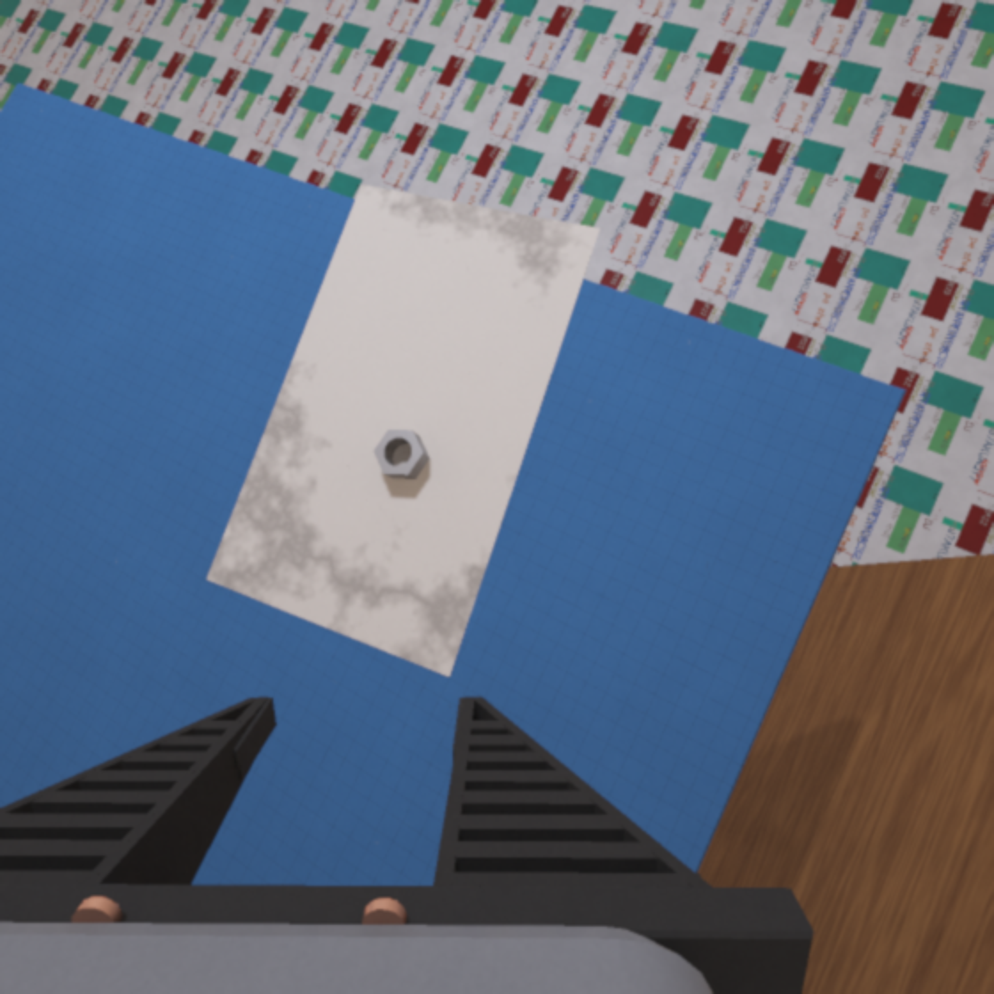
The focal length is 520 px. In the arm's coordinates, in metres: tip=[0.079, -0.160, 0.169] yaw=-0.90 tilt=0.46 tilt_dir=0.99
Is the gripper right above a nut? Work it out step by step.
Nut: at (389, 449)
Going straight down, the gripper lands at: (515, 627)
Error right in the image ≈ -0.090 m
Error up in the image ≈ 0.125 m
Image right, in the arm's axes = (cos(yaw), sin(yaw)) = (cos(-0.90), sin(-0.90)) = (0.622, -0.783)
Image up, in the arm's axes = (-sin(yaw), cos(yaw)) = (0.783, 0.622)
Move = error right × image right + error up × image up = -0.090 × (0.622, -0.783) + 0.125 × (0.783, 0.622) = (0.042, 0.148) m
Target = tip + move = (0.079, -0.160) + (0.042, 0.148) = (0.121, -0.012) m
Length of the move = √(0.042² + 0.148²) = 0.154 m
Lined up (within 0.02 m)? 0.154 ≥ 0.02, so no
